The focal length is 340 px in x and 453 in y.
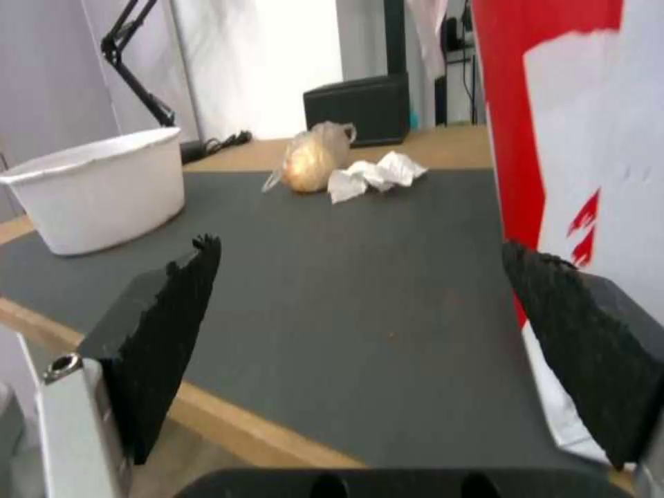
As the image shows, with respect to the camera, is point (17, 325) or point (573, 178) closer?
point (573, 178)

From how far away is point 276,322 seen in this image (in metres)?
0.26

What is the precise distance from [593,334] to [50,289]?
46.3cm

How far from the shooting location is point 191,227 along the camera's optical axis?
453 millimetres

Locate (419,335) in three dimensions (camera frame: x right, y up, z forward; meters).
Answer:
(0.057, -0.043, 0.226)

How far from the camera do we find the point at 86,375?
0.07 metres

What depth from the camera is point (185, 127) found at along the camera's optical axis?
1.11m

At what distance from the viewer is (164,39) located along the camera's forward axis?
102.5cm

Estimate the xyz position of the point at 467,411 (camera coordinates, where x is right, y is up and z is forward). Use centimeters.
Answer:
(7.1, -6.4, 17.8)

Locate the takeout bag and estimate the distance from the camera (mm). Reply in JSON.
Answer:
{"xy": [588, 139], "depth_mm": 125}

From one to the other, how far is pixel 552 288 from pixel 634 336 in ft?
0.08

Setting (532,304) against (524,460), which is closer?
(532,304)

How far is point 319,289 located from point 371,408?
0.358 feet

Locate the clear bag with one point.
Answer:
[311,160]

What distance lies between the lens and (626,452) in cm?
7.4

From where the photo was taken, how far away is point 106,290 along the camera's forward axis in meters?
0.34

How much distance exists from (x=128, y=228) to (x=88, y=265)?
2.36 inches

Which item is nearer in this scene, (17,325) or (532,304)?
(532,304)

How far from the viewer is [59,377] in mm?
65
